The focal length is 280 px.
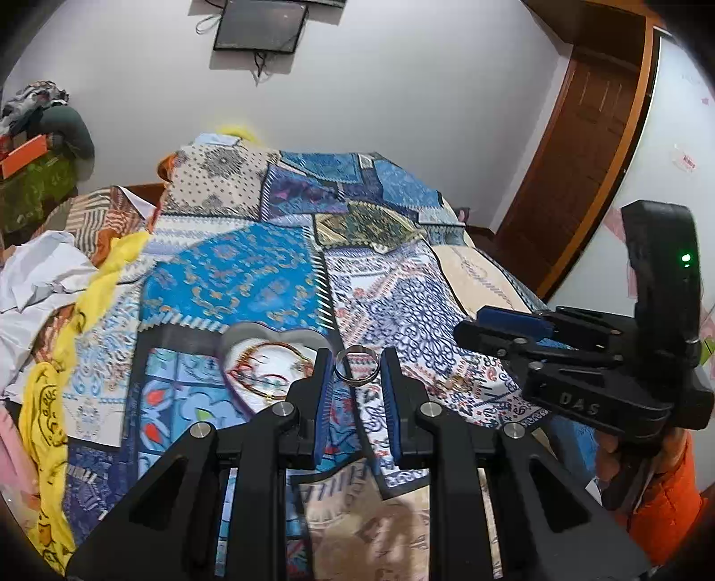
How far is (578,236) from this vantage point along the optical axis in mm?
969

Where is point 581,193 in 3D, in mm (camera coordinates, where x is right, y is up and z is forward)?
(1496, 633, 1307)

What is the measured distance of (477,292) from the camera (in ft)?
1.27

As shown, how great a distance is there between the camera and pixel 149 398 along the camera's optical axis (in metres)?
0.17

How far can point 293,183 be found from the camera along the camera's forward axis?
634 mm

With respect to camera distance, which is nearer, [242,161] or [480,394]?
[480,394]

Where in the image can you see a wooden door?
(581,148)

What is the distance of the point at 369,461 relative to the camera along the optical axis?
158 millimetres

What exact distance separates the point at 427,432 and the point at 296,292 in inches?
10.24

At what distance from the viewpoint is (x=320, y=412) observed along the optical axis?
0.08 m

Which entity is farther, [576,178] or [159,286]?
[576,178]

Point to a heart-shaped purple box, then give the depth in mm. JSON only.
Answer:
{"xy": [268, 358], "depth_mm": 222}

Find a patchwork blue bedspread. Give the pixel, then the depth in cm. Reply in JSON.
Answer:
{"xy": [268, 277], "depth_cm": 31.8}

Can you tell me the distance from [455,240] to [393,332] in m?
0.50

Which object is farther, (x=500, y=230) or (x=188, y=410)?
(x=500, y=230)

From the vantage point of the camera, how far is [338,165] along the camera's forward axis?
806 mm

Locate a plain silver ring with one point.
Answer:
(358, 365)

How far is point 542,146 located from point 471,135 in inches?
27.19

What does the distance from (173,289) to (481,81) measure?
1.95 meters

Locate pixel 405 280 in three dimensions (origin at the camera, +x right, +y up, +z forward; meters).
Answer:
(0.057, 0.010, 0.335)

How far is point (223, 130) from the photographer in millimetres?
1120
